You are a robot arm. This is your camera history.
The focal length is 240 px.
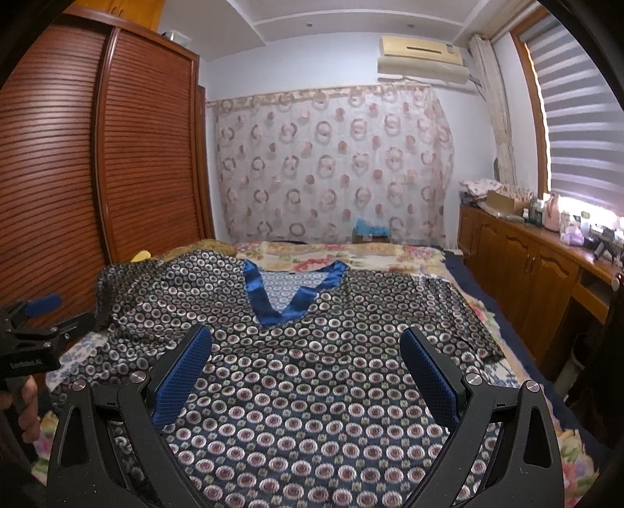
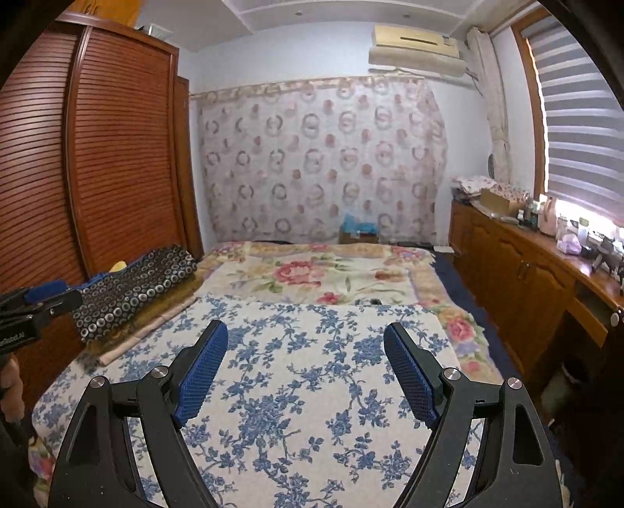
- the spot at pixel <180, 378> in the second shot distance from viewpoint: 67 millimetres
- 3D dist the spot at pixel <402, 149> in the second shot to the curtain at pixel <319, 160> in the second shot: 717 millimetres
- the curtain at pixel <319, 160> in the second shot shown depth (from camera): 1919 millimetres
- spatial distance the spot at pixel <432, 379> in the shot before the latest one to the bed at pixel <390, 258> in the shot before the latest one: 1321 millimetres
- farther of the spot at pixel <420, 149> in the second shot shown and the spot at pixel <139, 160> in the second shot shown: The spot at pixel <420, 149> in the second shot shown
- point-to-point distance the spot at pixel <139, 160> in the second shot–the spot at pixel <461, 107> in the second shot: 2445 millimetres
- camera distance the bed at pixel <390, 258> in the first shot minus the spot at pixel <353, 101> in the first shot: -435 millimetres
